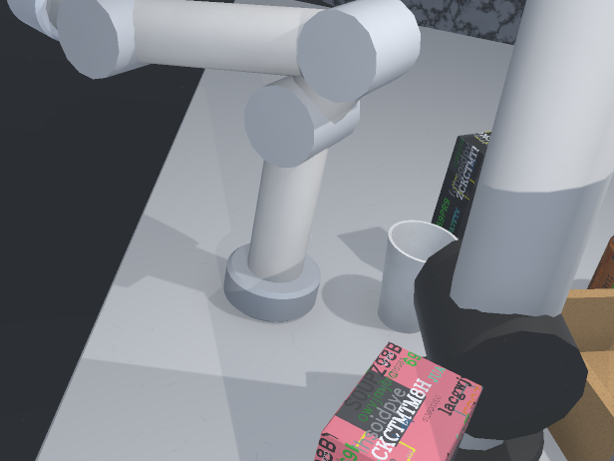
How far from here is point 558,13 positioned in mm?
425

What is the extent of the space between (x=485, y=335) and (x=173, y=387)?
0.27m

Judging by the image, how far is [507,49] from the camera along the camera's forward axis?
1582mm

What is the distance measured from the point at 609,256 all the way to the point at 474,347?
0.35 m

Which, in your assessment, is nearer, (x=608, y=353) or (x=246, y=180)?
(x=608, y=353)

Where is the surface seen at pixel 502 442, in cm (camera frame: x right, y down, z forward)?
(15.5, 16.8, 60.9)

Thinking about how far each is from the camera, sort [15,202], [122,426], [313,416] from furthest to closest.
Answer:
1. [15,202]
2. [313,416]
3. [122,426]

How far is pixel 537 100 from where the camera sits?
452mm

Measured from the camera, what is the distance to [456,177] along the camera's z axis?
2.473 ft

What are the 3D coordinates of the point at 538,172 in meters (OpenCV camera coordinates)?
(0.141, -0.036, 0.469)

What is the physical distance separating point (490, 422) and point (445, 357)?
6.6 centimetres

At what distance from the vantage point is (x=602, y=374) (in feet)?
2.47

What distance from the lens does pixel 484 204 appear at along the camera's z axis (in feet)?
1.67

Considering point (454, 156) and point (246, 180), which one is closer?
point (454, 156)

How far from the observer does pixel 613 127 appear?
45.2cm

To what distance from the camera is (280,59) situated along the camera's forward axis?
2.014ft

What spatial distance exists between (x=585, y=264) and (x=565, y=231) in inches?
18.65
